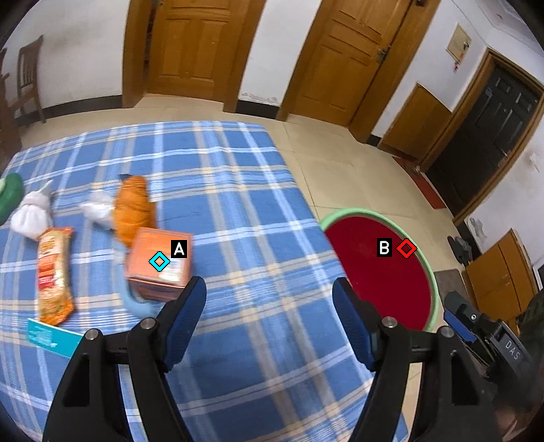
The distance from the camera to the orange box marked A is 13.0 cm.
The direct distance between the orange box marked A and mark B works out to 38.6 cm.
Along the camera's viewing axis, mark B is 33.9 cm out.
